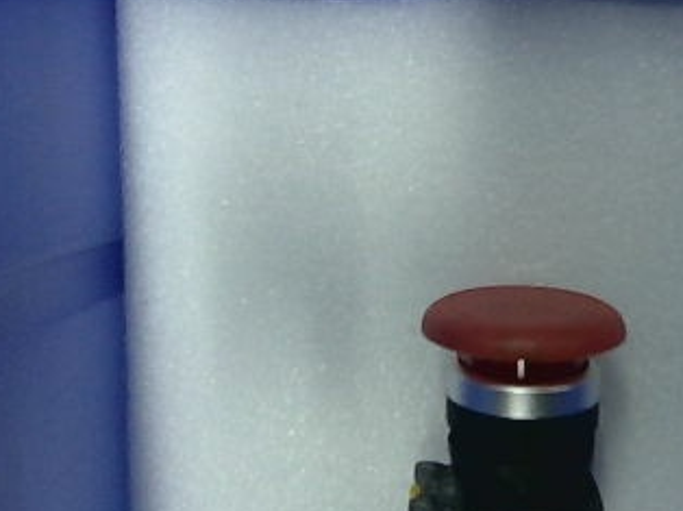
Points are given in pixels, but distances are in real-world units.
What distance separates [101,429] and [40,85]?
7.1cm

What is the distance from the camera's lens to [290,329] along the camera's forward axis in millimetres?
217

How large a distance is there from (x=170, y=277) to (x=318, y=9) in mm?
64

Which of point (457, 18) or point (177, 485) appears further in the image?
point (177, 485)

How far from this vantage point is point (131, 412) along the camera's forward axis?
224 mm

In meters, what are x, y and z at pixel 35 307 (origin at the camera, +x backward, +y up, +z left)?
(-0.185, -0.009, 0.053)

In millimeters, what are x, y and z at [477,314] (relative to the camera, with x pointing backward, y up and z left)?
(-185, -11, -25)

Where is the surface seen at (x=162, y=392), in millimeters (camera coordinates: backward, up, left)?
(-222, -29, 38)

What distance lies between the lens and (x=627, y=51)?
7.84 inches

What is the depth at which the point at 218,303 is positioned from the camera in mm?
218

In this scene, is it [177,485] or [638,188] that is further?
[177,485]

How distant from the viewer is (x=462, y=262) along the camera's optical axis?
0.690ft

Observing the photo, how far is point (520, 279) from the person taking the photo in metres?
0.209

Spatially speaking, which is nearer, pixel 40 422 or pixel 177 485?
pixel 40 422

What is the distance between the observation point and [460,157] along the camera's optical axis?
0.680 ft

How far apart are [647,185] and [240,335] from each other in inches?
3.58

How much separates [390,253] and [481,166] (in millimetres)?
26

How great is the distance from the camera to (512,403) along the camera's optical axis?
18.0cm

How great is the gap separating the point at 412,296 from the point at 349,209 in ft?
0.074

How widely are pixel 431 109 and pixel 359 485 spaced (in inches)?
3.22

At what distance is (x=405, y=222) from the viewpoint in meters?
0.211
